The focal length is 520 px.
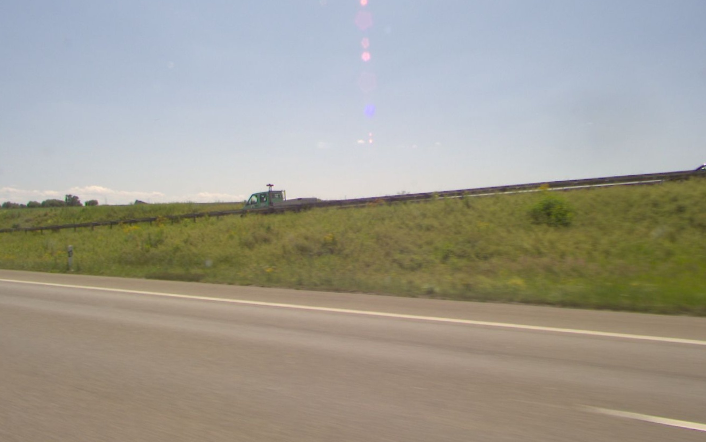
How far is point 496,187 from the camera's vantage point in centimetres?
2586

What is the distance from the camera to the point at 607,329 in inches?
331

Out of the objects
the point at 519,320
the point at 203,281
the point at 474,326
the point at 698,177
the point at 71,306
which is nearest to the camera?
the point at 474,326

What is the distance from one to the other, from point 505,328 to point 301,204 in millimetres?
23312

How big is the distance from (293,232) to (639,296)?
1774 centimetres

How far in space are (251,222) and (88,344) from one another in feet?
74.9

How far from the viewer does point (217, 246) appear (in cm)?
2736

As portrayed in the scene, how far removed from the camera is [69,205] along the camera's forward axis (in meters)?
66.6

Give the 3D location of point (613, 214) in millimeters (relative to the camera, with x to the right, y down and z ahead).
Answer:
(10050, -222, 19878)

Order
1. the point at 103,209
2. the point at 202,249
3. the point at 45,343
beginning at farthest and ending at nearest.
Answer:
the point at 103,209
the point at 202,249
the point at 45,343

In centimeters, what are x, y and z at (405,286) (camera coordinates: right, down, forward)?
(143, 173, 1428)

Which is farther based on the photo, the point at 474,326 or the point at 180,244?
the point at 180,244

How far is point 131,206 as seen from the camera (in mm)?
58313

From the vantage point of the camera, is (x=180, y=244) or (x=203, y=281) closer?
(x=203, y=281)

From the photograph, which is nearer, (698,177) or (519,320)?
(519,320)

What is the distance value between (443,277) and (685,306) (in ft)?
21.4

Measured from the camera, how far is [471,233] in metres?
21.2

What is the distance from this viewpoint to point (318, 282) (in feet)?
51.4

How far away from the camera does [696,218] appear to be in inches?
707

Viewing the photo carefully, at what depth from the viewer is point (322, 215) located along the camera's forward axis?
28402 mm

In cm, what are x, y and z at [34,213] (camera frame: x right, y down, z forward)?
(-4092, -97, 6892)

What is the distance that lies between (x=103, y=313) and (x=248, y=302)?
2985 millimetres

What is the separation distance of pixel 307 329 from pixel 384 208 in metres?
18.5
